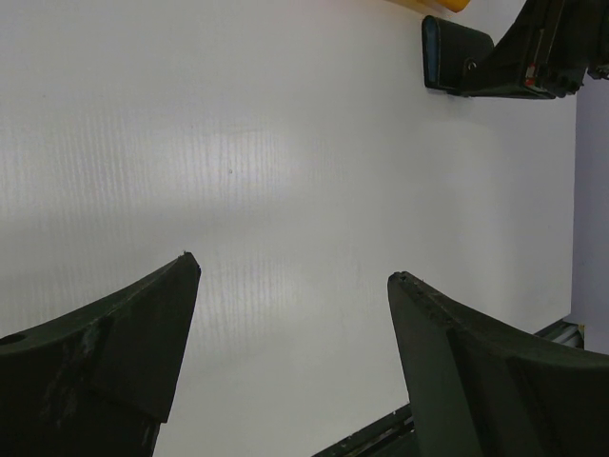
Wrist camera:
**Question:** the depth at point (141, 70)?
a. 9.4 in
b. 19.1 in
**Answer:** a

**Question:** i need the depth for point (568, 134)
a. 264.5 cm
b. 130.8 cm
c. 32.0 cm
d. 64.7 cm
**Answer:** d

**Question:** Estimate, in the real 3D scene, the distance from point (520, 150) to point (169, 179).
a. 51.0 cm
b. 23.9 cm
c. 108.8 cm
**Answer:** a

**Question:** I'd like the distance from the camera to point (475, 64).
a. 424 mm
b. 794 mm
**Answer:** a

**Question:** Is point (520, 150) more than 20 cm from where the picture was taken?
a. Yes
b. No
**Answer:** a

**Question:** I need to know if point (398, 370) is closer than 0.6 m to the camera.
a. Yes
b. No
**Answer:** a

